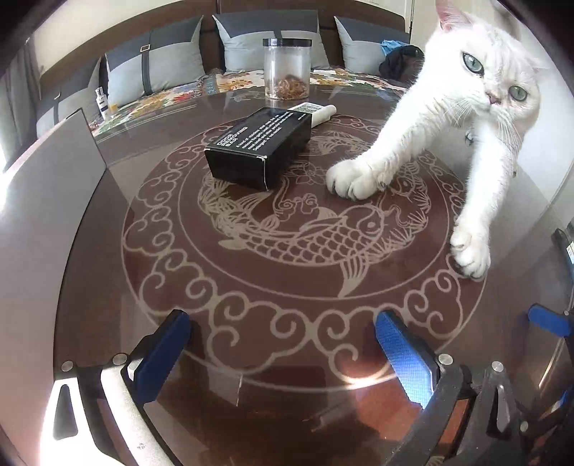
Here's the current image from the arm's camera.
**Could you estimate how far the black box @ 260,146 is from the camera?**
15.3 centimetres

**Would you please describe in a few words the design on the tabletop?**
Fish inside a swirling circular border

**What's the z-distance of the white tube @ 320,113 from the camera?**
24.5 centimetres

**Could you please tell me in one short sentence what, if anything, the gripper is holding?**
The gripper is not holding anything.

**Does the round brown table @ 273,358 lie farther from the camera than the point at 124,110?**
nope

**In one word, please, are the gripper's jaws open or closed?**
Open

